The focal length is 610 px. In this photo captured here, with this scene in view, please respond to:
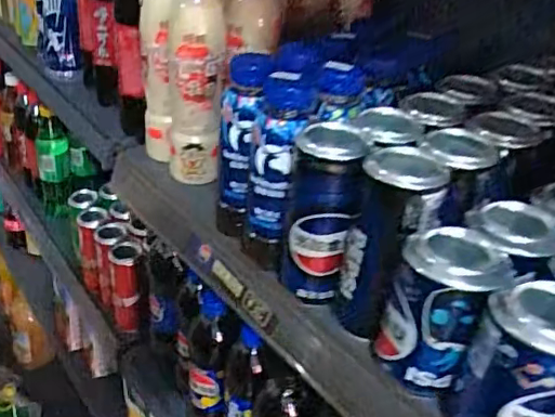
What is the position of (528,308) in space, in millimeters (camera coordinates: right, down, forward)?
(143, 59, 375)

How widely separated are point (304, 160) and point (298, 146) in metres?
0.014

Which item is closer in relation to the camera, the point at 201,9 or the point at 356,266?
the point at 356,266

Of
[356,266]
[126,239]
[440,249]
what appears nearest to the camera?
[440,249]

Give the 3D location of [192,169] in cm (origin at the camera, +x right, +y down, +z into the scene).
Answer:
(-9.6, -4.2, 66.8)

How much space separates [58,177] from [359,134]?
0.826 m

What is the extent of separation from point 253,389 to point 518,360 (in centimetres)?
37.5

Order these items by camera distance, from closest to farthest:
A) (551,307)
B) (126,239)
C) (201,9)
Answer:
1. (551,307)
2. (201,9)
3. (126,239)

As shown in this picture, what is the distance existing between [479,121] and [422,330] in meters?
0.195

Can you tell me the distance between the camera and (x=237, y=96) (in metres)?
0.521

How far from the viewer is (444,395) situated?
1.400ft

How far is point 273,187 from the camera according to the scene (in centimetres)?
51.4

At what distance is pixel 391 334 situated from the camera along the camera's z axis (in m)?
0.431

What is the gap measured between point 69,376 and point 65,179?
1.948ft

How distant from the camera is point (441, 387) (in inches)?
16.82

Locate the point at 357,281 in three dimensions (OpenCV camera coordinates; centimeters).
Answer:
(5.8, 5.6, 47.1)

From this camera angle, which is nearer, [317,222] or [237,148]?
[317,222]

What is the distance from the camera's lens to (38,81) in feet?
3.065

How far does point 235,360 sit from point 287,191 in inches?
10.60

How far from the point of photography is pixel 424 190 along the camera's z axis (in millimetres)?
427

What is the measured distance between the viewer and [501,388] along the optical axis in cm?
40.6

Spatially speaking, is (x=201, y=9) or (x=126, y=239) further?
(x=126, y=239)

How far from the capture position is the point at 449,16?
60.0cm
